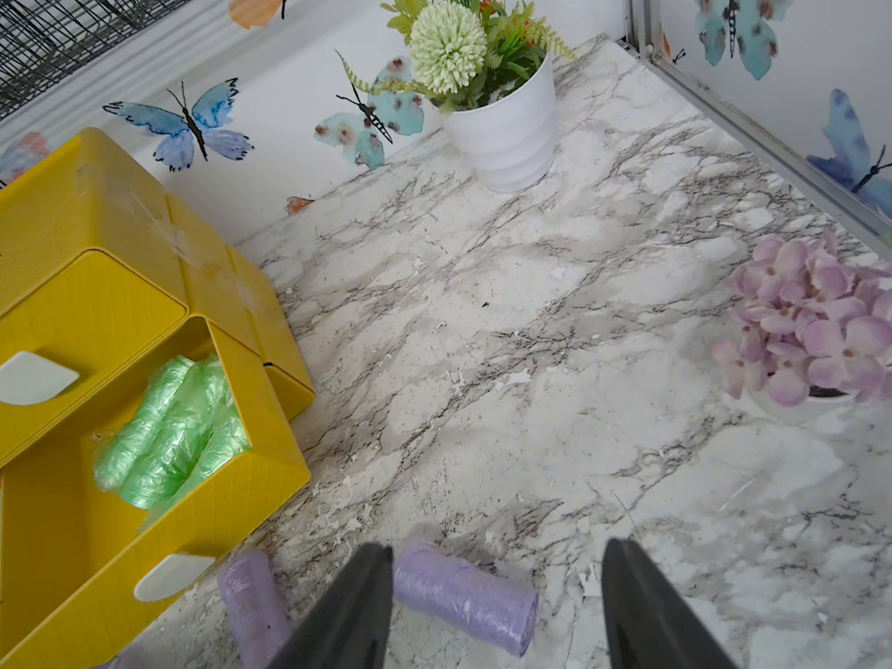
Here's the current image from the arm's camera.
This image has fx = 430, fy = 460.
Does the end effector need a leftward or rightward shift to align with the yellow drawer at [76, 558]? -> left
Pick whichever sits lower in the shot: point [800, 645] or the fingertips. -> Point [800, 645] is lower in the shot.
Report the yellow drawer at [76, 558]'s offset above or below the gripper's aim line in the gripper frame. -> It's 7.9 inches down in the gripper's frame.
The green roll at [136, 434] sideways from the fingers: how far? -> 10.6 inches to the left, approximately.
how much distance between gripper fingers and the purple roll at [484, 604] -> approx 8.3 inches
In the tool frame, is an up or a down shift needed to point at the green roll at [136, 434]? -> In the gripper frame, the vertical direction toward the green roll at [136, 434] is down.
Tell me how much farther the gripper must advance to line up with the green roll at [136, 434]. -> Still 7.7 inches.
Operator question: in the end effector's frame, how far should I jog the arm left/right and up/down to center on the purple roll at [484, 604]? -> The gripper should go 0.1 inches to the left and 7.2 inches down.
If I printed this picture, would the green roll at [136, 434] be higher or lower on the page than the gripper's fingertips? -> In the picture, the green roll at [136, 434] appears higher than the gripper's fingertips.
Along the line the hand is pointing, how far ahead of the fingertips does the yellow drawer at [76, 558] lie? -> 5.9 inches.
